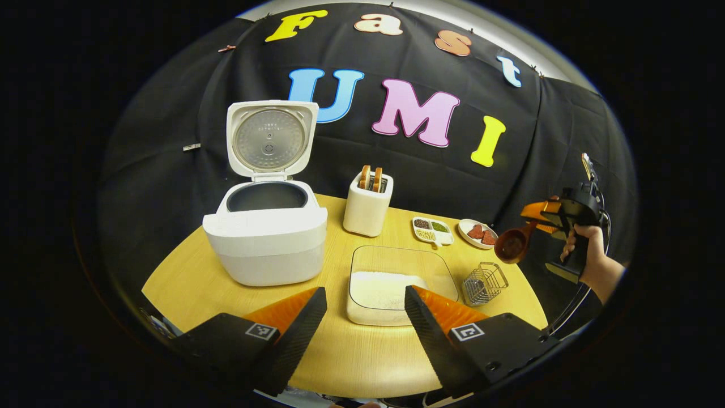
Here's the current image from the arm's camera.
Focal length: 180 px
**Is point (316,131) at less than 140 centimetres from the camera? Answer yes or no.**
yes

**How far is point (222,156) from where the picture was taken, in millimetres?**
665

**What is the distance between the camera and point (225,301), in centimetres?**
25.0

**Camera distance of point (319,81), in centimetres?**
56.7

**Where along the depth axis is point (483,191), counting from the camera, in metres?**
0.813

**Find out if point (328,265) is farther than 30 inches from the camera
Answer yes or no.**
no

